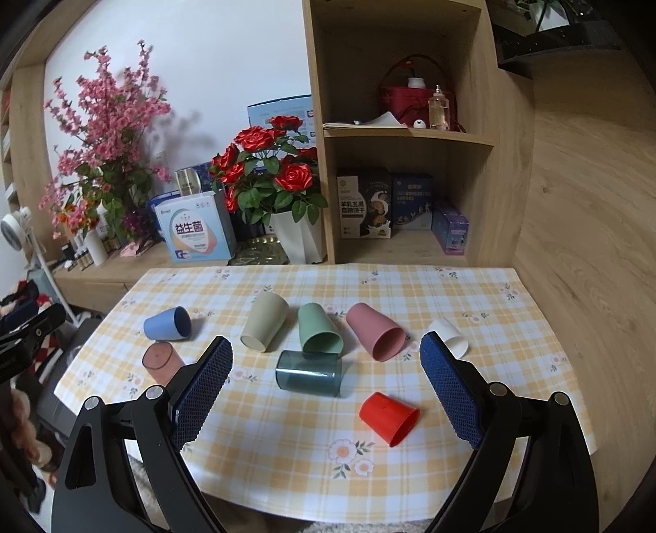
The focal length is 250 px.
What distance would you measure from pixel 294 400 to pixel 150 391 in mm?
344

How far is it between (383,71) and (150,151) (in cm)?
107.9

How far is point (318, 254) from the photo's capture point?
72.7cm

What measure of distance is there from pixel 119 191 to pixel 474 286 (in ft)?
4.704

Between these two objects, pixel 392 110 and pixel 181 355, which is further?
pixel 392 110

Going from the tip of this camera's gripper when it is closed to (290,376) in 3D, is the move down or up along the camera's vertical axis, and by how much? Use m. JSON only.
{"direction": "down", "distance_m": 0.118}

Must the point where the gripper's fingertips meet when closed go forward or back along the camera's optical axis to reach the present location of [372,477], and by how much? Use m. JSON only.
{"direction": "forward", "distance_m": 0.119}

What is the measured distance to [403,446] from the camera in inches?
11.08

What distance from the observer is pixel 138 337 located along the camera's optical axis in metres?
0.494

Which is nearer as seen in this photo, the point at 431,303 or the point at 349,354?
the point at 349,354

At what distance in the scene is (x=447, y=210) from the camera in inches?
29.43

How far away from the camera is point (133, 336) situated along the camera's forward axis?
0.496 meters

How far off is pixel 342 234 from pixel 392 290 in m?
0.343

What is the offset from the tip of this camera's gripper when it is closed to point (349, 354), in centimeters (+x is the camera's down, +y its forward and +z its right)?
(11.2, 30.9, 4.4)

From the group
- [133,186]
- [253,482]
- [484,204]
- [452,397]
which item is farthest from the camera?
[133,186]

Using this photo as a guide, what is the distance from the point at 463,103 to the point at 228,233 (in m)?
0.867

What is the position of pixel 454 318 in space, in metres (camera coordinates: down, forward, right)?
(0.099, 0.479, 0.277)

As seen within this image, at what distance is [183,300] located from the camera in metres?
0.616

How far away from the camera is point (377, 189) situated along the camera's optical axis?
765 mm

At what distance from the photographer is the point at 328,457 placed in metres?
0.281

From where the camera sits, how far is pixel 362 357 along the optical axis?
42.9 cm

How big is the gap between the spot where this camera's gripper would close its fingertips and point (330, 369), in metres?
0.236

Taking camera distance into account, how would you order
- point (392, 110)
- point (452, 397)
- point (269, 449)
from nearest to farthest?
point (452, 397) < point (269, 449) < point (392, 110)

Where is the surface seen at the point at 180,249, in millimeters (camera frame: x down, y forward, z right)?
(-85, 836, -535)

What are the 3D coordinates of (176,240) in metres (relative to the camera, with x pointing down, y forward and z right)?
(-0.117, 0.814, -0.542)

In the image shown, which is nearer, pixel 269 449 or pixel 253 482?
pixel 253 482

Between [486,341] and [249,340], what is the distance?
1.506ft
